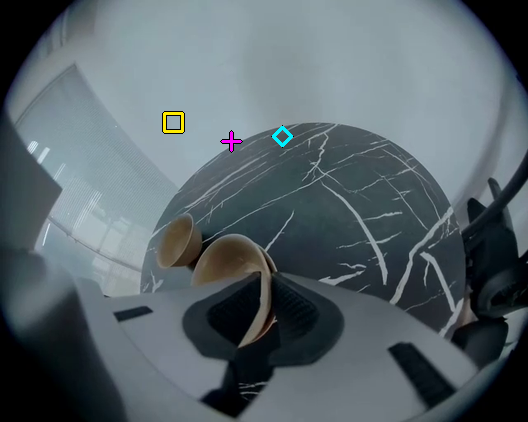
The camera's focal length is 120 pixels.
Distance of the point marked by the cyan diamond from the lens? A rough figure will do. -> Around 0.39 meters
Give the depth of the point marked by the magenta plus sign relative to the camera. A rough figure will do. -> Around 0.65 meters
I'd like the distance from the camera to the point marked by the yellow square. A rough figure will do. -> Around 0.65 meters
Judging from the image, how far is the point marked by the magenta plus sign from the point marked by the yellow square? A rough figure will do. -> Around 0.50 meters
